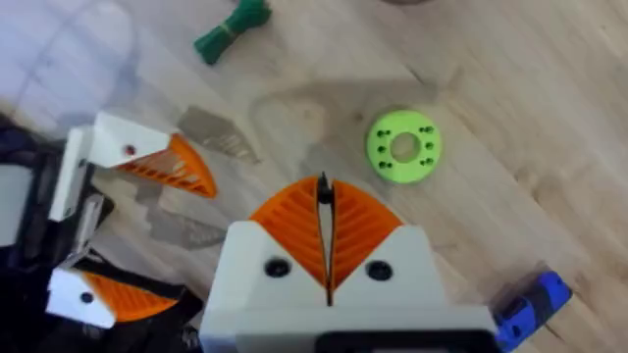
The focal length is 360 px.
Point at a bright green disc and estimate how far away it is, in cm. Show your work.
Location: (399, 122)
Edges: (366, 146), (441, 146)
Size in the image = 441 − 366 = 75 px
Physical size ≈ 9.1 cm
Distance = focal length × physical size ÷ size in the image = 360 × 9.1 ÷ 75 = 43.7 cm
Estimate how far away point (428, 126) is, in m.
0.429
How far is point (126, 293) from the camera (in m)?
0.300
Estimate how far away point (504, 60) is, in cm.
43.1
